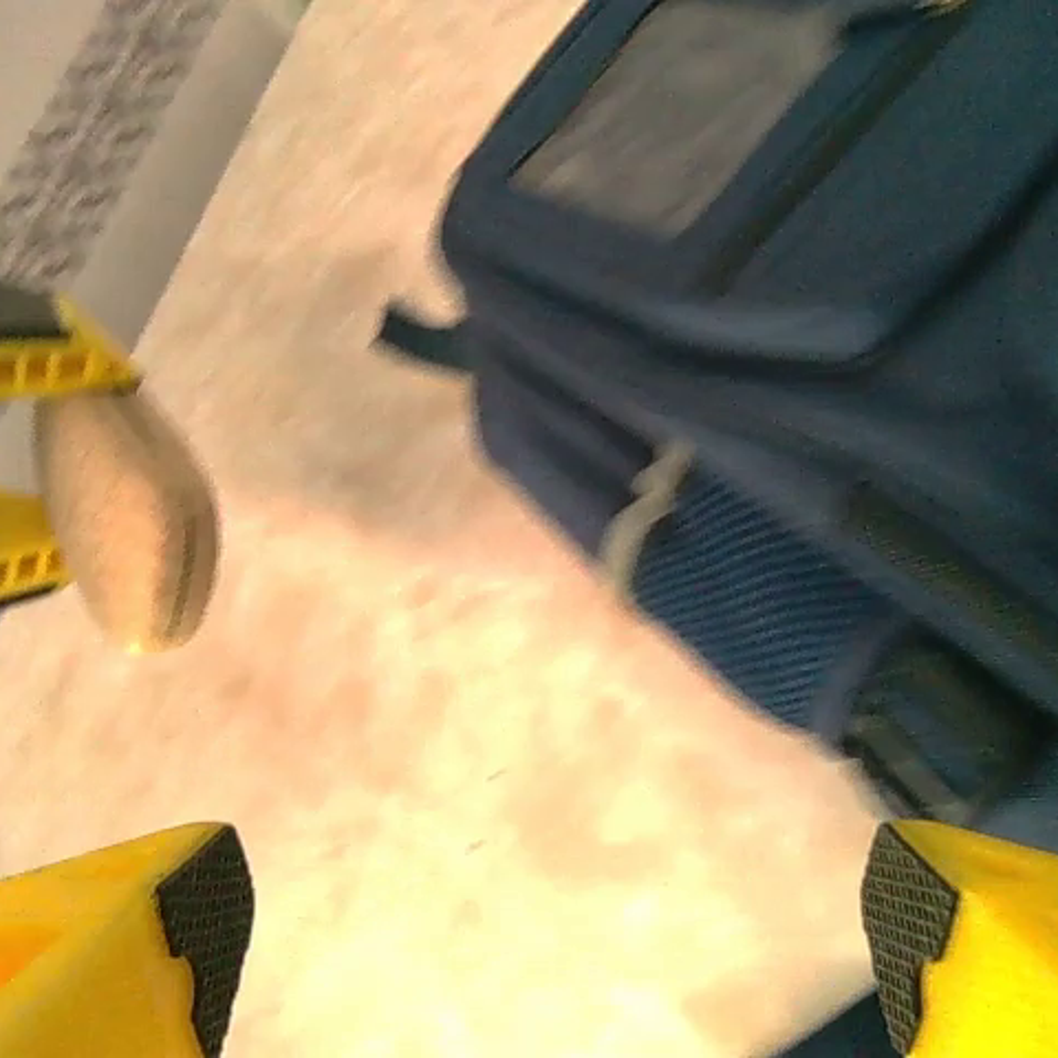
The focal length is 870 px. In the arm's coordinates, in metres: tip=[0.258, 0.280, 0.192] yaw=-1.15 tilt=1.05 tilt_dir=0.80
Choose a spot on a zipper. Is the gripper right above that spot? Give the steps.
Zipper: pixel (898, 76)
Spot straight below the gripper: (925, 938)
Offset right in the image ~ 0.053 m, after correcting for the viewing angle (in raw pixels, the point is left of the landing spot)
Offset up in the image ~ 0.171 m
Image right, in the arm's axes = (cos(yaw), sin(yaw)) = (cos(-1.15), sin(-1.15)) = (0.408, -0.913)
Image up, in the arm's axes = (-sin(yaw), cos(yaw)) = (0.913, 0.408)
Move = offset right * image right + offset up * image up = 0.053 * (0.408, -0.913) + 0.171 * (0.913, 0.408) = (0.178, 0.021) m
Target = tip + move = (0.258, 0.280) + (0.178, 0.021) = (0.436, 0.301) m
Length of the move = sqrt(0.178**2 + 0.021**2) = 0.179 m
Lined up (within 0.02 m)? 0.179 >= 0.02, so no
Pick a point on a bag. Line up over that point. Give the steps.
Bag: pixel (858, 329)
Spot straight below the gripper: (925, 938)
Offset right in the image ~ 0.033 m, after correcting for the viewing angle (in raw pixels, the point is left of the landing spot)
Offset up in the image ~ 0.106 m
Image right, in the arm's axes = (cos(yaw), sin(yaw)) = (cos(-1.15), sin(-1.15)) = (0.408, -0.913)
Image up, in the arm's axes = (-sin(yaw), cos(yaw)) = (0.913, 0.408)
Move = offset right * image right + offset up * image up = 0.033 * (0.408, -0.913) + 0.106 * (0.913, 0.408) = (0.110, 0.013) m
Target = tip + move = (0.258, 0.280) + (0.110, 0.013) = (0.368, 0.293) m
Length of the move = sqrt(0.110**2 + 0.013**2) = 0.111 m
Already lined up (within 0.02 m)? 0.111 >= 0.02, so no
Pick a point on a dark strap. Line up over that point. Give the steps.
Dark strap: pixel (437, 347)
Spot straight below the gripper: (925, 938)
Offset right in the image ~ -0.175 m
Offset up in the image ~ 0.271 m
Image right, in the arm's axes = (cos(yaw), sin(yaw)) = (cos(-1.15), sin(-1.15)) = (0.408, -0.913)
Image up, in the arm's axes = (-sin(yaw), cos(yaw)) = (0.913, 0.408)
Move = offset right * image right + offset up * image up = -0.175 * (0.408, -0.913) + 0.271 * (0.913, 0.408) = (0.176, 0.270) m
Target = tip + move = (0.258, 0.280) + (0.176, 0.270) = (0.434, 0.550) m
Length of the move = sqrt(0.176**2 + 0.270**2) = 0.322 m
Already lined up (within 0.02 m)? 0.322 >= 0.02, so no
